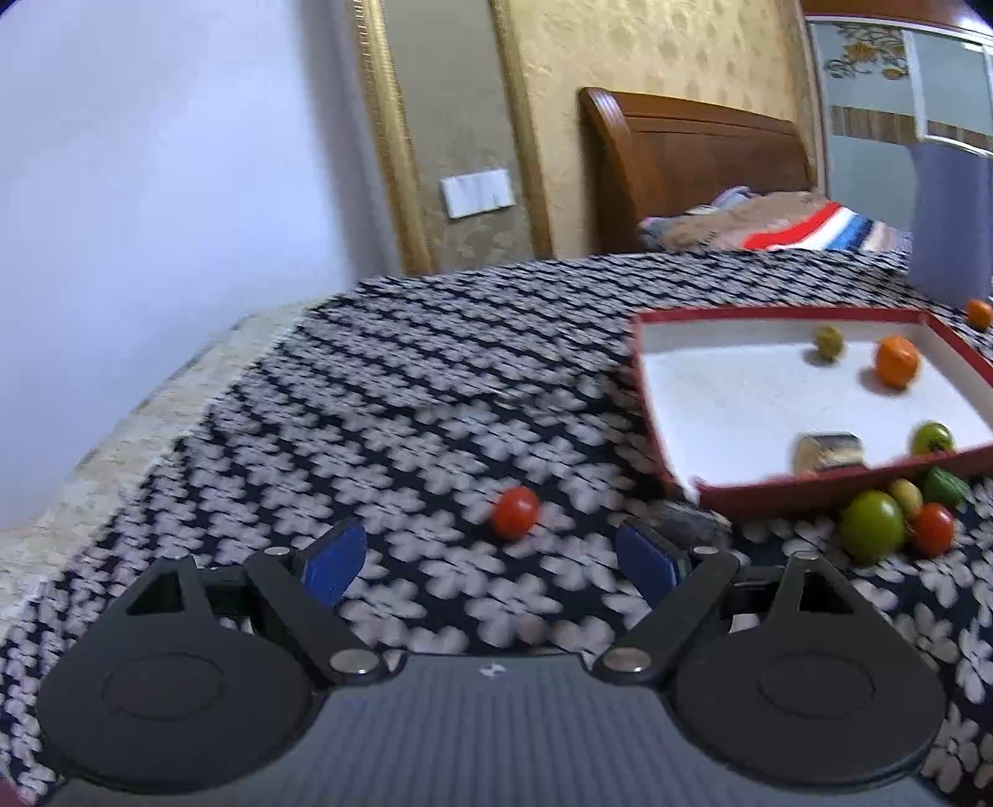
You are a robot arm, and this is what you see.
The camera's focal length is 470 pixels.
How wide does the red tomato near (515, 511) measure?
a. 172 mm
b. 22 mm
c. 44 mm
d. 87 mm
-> b
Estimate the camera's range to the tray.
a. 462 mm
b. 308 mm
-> b
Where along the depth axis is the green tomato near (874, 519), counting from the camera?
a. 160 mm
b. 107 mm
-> a
